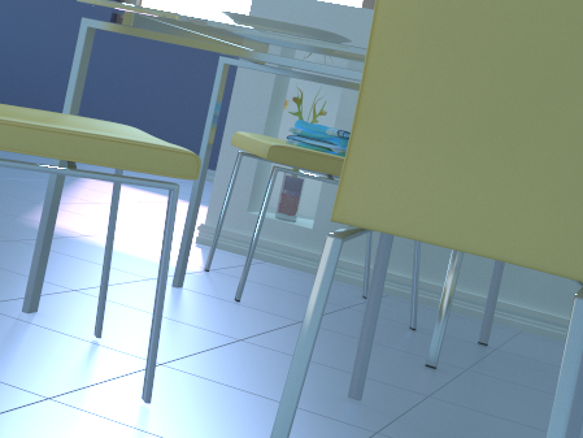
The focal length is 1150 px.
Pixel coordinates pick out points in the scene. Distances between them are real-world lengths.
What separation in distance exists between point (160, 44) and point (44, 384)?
4.50m

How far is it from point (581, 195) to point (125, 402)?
72 cm

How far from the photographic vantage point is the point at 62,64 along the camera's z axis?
20.5 ft

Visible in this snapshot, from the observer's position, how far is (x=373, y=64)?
5.08 feet

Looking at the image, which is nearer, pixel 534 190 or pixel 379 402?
pixel 534 190

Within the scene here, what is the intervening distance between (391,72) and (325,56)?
0.64 meters

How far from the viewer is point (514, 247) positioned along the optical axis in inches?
59.0

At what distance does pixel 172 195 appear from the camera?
1.67m

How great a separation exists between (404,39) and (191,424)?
62 centimetres

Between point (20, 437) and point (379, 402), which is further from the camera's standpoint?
point (379, 402)

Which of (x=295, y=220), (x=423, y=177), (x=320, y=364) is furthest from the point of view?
(x=295, y=220)

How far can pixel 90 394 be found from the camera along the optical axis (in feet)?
5.59

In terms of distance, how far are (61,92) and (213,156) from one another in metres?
0.98

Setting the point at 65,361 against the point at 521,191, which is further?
the point at 65,361

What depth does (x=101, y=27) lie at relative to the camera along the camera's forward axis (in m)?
2.06

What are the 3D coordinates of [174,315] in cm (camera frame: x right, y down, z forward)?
(-24, 20, 240)

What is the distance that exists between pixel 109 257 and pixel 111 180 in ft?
1.35

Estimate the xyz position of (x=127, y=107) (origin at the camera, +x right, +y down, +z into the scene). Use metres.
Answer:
(-0.87, -0.60, 6.11)

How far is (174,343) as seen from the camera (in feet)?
7.04

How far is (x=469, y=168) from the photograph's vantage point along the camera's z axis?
1.51 metres

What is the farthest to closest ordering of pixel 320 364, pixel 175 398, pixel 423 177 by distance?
pixel 320 364
pixel 175 398
pixel 423 177

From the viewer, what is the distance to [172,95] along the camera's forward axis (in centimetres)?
602

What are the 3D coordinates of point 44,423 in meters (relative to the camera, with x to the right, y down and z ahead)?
(-0.32, 0.27, 1.53)
